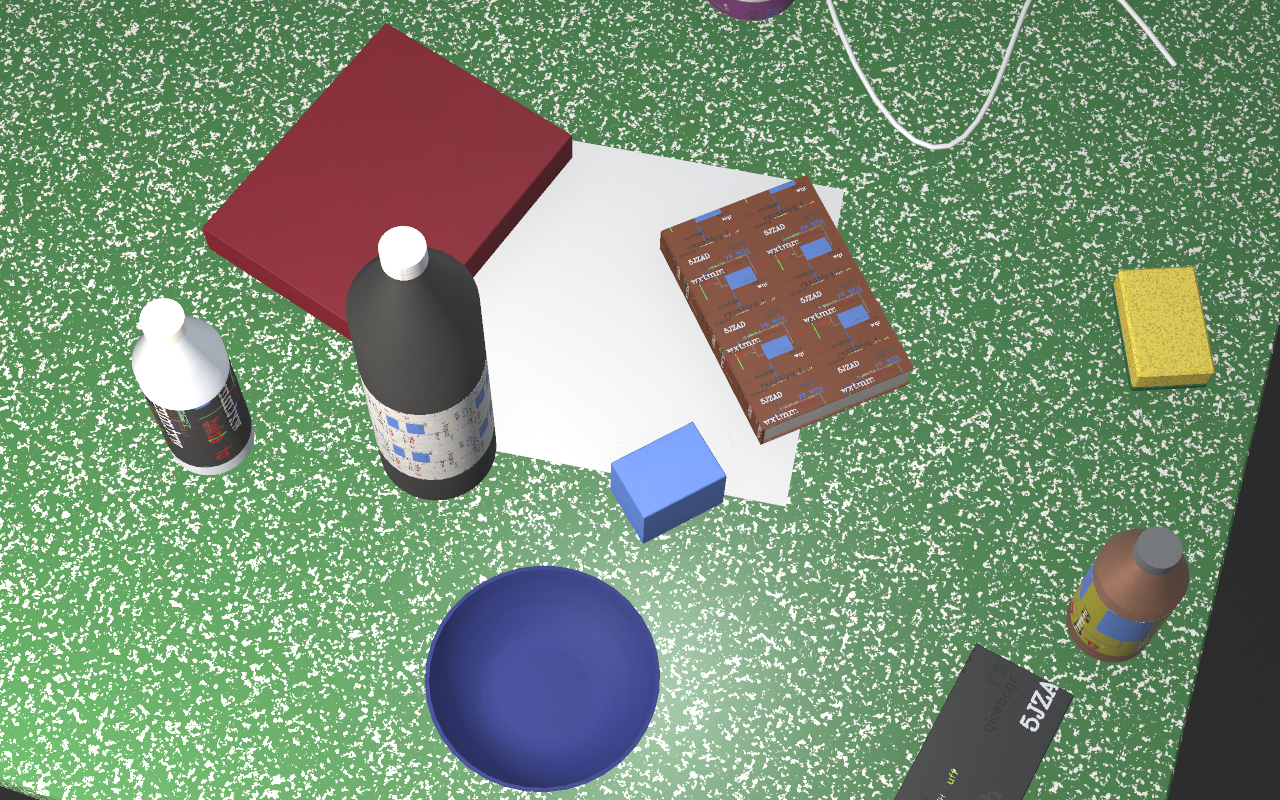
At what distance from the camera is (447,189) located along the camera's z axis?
5.352 feet

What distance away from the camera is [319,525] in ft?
5.09

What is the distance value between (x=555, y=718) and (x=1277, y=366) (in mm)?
1238

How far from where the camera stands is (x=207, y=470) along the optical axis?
1.56 m

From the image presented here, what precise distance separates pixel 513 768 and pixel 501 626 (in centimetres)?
10.6

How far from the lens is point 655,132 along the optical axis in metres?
1.70

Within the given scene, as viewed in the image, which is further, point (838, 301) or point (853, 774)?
point (838, 301)

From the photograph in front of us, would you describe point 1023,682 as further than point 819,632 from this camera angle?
No

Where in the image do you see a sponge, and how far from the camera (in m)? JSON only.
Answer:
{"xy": [1162, 328], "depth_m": 1.599}

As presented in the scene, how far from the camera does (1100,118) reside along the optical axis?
5.609 ft

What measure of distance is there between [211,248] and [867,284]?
51.4cm

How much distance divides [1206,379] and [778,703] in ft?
1.37

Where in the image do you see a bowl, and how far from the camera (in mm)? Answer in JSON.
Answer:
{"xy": [542, 678], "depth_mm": 1500}

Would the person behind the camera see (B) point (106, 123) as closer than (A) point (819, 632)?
No

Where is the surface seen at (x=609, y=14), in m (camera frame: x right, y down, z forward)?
(-0.025, -0.322, 1.745)

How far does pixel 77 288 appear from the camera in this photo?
64.15 inches

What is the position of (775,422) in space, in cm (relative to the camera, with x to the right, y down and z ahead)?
(10.1, 1.7, 156.0)

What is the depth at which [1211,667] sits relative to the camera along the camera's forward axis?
224.8 cm

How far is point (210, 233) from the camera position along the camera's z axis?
1.61 meters
